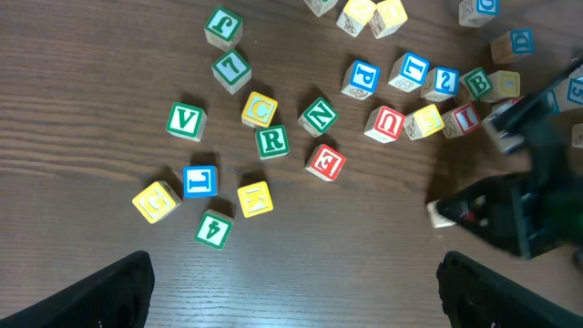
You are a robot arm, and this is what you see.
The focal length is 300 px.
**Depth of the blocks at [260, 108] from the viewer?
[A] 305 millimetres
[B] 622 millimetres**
[A]

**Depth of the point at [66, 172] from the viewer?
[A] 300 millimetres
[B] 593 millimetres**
[A]

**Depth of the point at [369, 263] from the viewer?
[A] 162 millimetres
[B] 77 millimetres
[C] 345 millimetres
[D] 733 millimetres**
[C]

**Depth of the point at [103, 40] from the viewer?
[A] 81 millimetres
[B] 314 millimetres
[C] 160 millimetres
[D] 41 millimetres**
[B]

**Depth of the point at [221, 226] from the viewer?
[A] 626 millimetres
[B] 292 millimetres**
[B]

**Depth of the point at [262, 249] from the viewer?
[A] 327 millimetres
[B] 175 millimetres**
[A]

